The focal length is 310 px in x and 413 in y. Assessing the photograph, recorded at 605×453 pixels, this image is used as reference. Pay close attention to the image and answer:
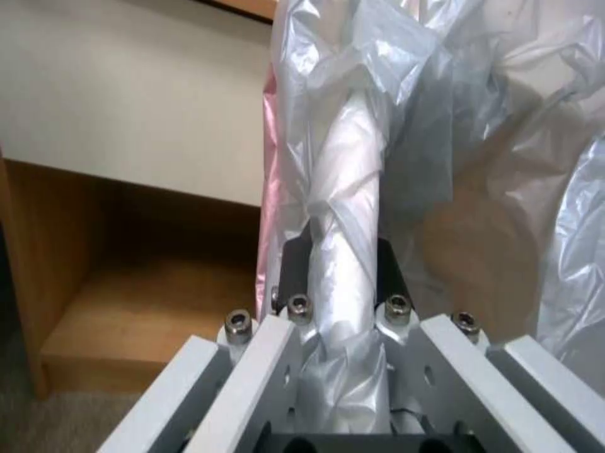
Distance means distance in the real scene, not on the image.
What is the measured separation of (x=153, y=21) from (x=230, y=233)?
1.410 ft

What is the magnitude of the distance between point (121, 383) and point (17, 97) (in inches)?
11.95

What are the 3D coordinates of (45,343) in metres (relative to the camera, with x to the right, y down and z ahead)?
(-0.346, 0.119, 0.405)

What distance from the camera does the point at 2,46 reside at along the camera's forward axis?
0.862 feet

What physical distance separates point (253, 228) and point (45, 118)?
0.42 m

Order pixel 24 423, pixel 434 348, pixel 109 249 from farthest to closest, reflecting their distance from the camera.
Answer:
pixel 109 249, pixel 24 423, pixel 434 348

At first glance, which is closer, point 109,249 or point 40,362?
point 40,362

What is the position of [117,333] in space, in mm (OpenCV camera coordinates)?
(-270, 118, 440)

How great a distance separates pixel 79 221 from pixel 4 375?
184 millimetres

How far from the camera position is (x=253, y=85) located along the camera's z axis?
0.30 metres

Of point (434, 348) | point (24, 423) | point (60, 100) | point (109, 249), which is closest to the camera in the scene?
point (434, 348)

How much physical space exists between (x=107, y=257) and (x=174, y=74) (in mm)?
368

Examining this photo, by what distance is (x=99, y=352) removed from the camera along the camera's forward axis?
41.5cm

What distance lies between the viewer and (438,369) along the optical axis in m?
0.08

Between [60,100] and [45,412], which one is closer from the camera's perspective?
[60,100]

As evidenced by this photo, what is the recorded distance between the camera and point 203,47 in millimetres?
281

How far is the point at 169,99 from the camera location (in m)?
0.29

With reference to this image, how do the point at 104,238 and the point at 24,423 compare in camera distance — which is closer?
the point at 24,423

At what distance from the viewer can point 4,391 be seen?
1.356ft

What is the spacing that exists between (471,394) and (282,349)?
0.04m

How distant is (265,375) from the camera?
73 millimetres

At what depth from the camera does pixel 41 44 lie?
0.27m

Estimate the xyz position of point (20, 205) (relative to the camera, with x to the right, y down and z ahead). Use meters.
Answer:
(-0.314, -0.016, 0.336)
